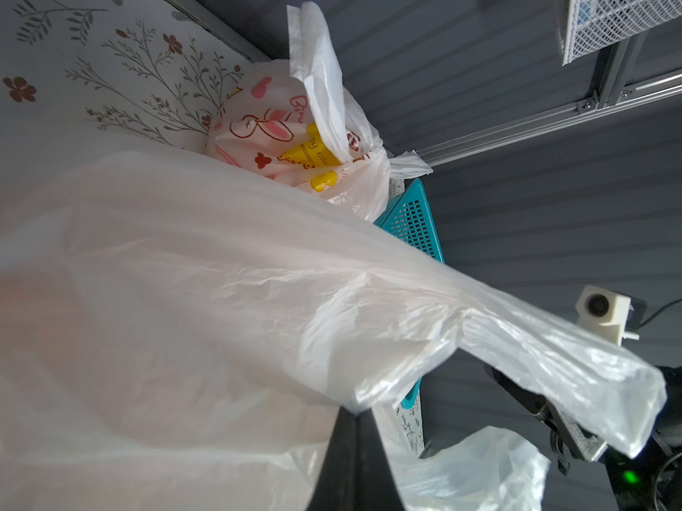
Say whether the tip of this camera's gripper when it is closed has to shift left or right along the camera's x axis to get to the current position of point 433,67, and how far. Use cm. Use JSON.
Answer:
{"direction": "right", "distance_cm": 15.4}

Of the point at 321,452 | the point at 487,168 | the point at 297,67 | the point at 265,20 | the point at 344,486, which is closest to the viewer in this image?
the point at 344,486

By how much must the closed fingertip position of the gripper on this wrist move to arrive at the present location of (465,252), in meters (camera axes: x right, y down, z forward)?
(0.321, -0.057, 0.635)

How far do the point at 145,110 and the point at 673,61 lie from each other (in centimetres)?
82.5

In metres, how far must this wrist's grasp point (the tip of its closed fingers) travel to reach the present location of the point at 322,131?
0.189

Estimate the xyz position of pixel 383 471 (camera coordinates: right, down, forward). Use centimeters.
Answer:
(1.0, 4.7, 6.6)

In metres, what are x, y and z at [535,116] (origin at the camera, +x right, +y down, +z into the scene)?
(0.440, -0.295, 0.629)

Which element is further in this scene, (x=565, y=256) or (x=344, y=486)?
(x=565, y=256)

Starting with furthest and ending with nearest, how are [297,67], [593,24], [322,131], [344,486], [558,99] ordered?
1. [558,99]
2. [593,24]
3. [322,131]
4. [297,67]
5. [344,486]

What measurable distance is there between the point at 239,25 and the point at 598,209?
2.400ft

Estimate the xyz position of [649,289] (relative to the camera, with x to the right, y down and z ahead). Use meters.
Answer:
(0.596, 0.061, 0.526)

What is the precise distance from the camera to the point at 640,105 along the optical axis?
54.5 cm

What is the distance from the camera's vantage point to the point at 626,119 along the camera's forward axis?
560mm

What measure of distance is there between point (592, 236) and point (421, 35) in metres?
0.517

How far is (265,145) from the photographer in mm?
300

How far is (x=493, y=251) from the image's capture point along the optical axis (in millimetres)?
692

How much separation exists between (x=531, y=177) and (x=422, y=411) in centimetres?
62.6

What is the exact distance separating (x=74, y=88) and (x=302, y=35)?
20.9cm

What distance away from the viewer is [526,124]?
25.29 inches

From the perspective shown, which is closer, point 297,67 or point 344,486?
point 344,486

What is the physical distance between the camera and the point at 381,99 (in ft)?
1.841

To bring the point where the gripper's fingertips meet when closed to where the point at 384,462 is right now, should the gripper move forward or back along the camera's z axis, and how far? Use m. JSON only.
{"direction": "back", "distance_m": 0.026}

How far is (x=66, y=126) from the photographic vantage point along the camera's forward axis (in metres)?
0.238

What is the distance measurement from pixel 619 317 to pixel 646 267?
44.2 cm

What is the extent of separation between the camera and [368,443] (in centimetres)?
7.5

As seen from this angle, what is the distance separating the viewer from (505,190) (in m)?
0.684

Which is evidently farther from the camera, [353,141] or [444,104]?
[444,104]
